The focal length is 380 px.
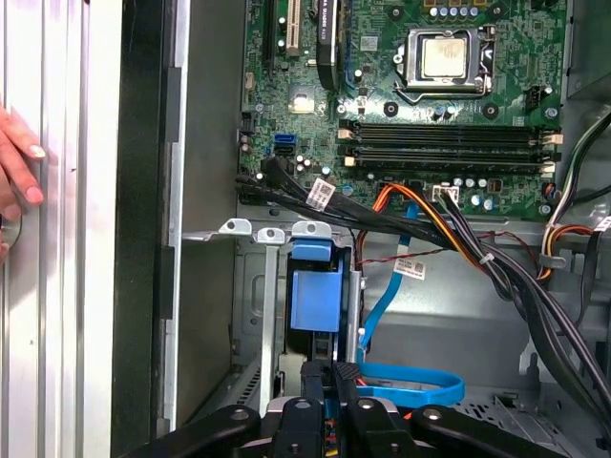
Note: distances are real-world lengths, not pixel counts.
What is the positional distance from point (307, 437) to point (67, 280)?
34.9 centimetres

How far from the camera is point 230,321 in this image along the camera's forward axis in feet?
1.052

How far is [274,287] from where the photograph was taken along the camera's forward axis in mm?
172

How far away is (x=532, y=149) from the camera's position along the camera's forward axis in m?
0.275

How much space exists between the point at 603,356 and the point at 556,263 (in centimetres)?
9.0

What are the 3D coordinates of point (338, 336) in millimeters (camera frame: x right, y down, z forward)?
(16, 47, 176)

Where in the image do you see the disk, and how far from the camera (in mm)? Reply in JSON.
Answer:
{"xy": [315, 301], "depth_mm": 168}

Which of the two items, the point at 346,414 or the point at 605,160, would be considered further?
the point at 605,160

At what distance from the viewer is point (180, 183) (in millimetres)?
163

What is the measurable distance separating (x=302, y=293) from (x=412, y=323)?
184 mm

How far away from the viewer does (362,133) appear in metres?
0.292

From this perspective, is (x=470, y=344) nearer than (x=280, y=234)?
No

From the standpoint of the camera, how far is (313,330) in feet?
0.554

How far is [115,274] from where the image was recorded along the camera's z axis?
0.160 meters

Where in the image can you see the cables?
(412,271)

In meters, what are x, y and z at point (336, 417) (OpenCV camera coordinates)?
(0.011, 0.062, 0.127)

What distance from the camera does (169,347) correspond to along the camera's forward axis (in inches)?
6.53

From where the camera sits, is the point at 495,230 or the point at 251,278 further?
the point at 251,278

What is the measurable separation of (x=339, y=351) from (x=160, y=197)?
105mm
